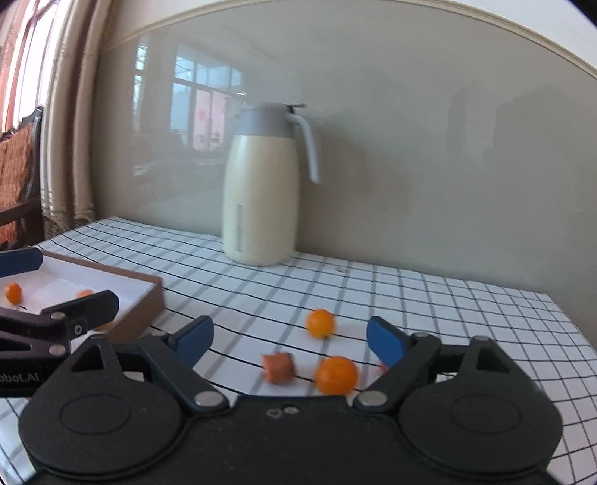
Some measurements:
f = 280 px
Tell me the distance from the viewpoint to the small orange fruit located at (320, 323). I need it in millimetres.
300 millimetres
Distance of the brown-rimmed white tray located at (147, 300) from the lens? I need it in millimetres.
283 millimetres
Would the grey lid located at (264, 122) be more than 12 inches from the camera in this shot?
yes
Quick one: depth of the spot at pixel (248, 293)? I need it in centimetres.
39.1 centimetres
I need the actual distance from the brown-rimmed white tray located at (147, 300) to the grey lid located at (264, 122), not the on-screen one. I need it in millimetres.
309 millimetres
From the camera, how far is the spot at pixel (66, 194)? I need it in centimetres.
60.8 centimetres
